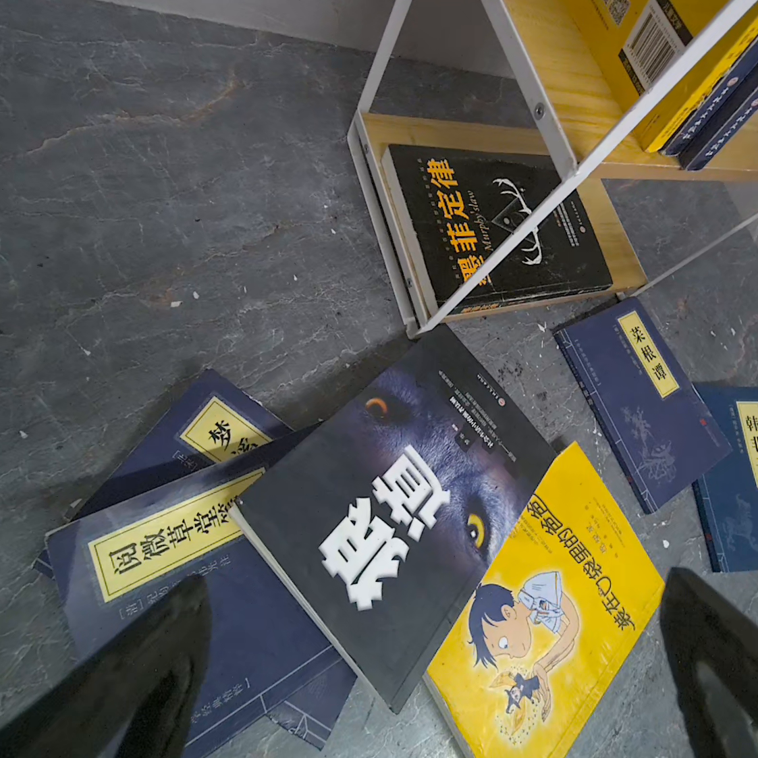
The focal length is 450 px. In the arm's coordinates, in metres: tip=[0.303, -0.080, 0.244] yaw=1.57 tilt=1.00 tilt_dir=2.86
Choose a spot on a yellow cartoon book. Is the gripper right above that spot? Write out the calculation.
Yellow cartoon book: at (548, 621)
Spot straight below the gripper: (294, 602)
Offset right in the image: about 0.186 m
Offset up in the image: about -0.014 m
Image right, in the arm's axes = (cos(yaw), sin(yaw)) = (cos(1.57), sin(1.57)) = (0.001, 1.000)
Image up, in the arm's axes = (-sin(yaw), cos(yaw)) = (-1.000, 0.001)
Move = offset right * image right + offset up * image up = 0.186 * (0.001, 1.000) + (-0.014) * (-1.000, 0.001) = (0.014, 0.186) m
Goal = tip + move = (0.303, -0.080) + (0.014, 0.186) = (0.317, 0.106) m
Distance to move = sqrt(0.014^2 + 0.186^2) = 0.187 m
Lined up (within 0.02 m)? 0.187 >= 0.02, so no
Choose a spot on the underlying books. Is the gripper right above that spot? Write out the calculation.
Underlying books: at (183, 540)
Spot straight below the gripper: (294, 602)
Offset right in the image: about -0.063 m
Offset up in the image: about 0.029 m
Image right, in the arm's axes = (cos(yaw), sin(yaw)) = (cos(1.57), sin(1.57)) = (0.001, 1.000)
Image up, in the arm's axes = (-sin(yaw), cos(yaw)) = (-1.000, 0.001)
Move = offset right * image right + offset up * image up = -0.063 * (0.001, 1.000) + 0.029 * (-1.000, 0.001) = (-0.029, -0.063) m
Goal = tip + move = (0.303, -0.080) + (-0.029, -0.063) = (0.274, -0.143) m
Distance to move = sqrt((-0.029)^2 + (-0.063)^2) = 0.069 m
Lined up (within 0.02 m)? 0.069 >= 0.02, so no
